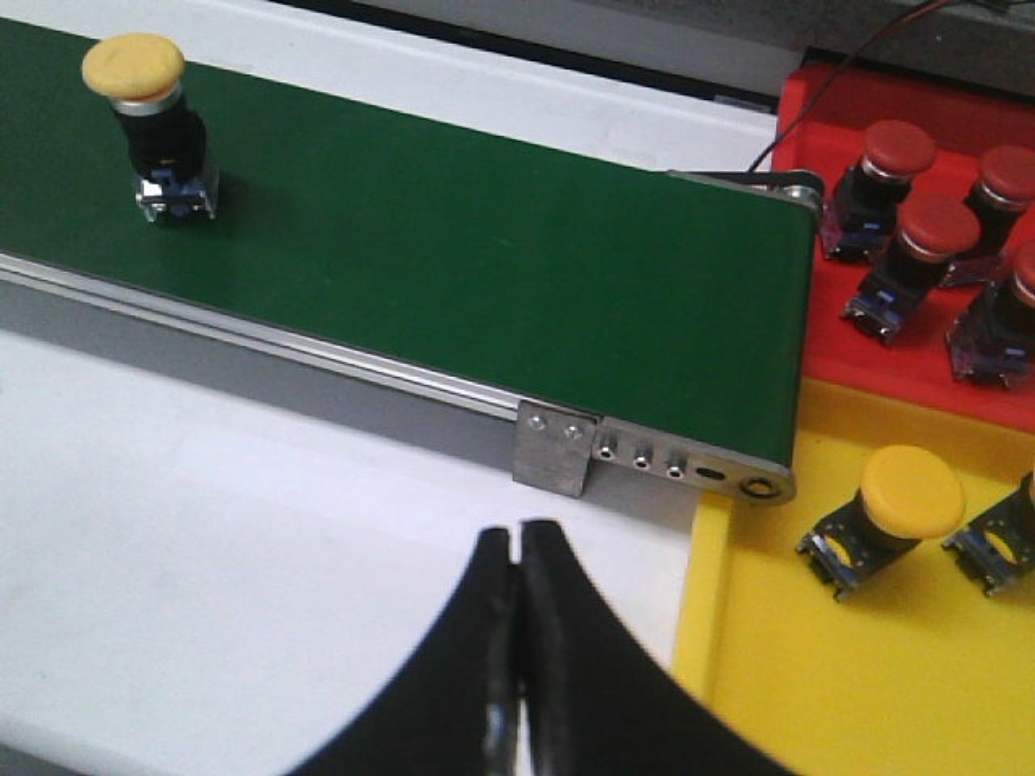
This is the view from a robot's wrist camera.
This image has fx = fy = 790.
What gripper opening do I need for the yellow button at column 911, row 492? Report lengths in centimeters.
Close to 3.7 centimeters.
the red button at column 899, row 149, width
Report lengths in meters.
0.035 meters or so.
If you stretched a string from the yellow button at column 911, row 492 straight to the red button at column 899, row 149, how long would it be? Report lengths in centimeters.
19.9 centimeters
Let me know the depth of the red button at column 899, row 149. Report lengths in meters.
0.408 meters.
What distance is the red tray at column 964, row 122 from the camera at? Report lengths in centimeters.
50.8 centimeters from the camera.
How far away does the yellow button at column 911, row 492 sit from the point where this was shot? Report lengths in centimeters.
Depth: 29.7 centimeters.
